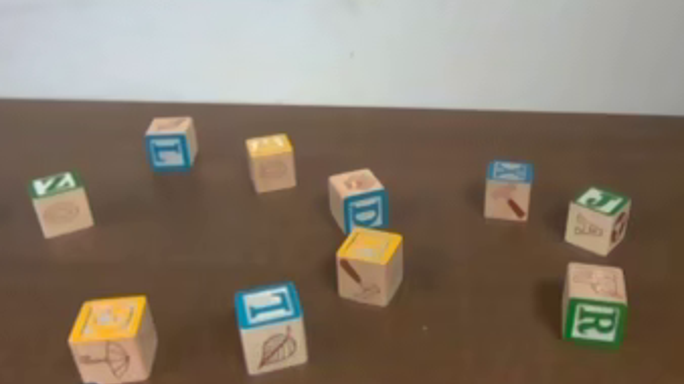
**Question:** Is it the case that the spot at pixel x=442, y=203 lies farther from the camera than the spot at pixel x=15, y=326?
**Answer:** Yes.

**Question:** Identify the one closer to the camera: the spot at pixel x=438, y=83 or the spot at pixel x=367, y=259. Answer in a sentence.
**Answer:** I'd say the spot at pixel x=367, y=259.

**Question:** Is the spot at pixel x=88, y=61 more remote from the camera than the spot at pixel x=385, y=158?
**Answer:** Yes.

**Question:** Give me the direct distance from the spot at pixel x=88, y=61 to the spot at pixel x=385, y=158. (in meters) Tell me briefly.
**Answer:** Somewhere around 0.31 m.

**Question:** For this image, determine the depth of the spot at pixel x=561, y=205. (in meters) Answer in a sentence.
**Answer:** It's 0.45 m away.

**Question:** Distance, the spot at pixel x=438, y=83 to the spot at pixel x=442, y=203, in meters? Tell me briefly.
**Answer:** approx 0.17 m

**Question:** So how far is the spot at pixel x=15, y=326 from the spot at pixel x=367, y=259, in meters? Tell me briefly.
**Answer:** ~0.20 m

